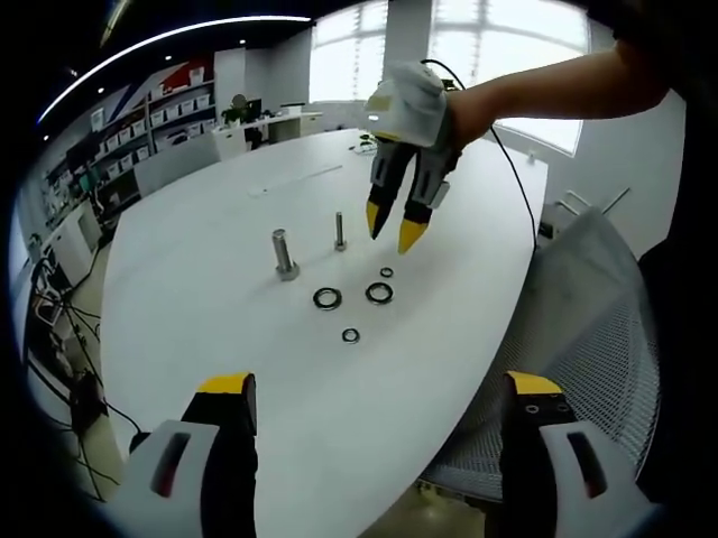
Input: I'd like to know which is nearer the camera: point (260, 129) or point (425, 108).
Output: Point (425, 108)
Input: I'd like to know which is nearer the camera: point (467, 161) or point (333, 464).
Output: Point (333, 464)
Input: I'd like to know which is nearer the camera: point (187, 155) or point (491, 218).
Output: Point (491, 218)
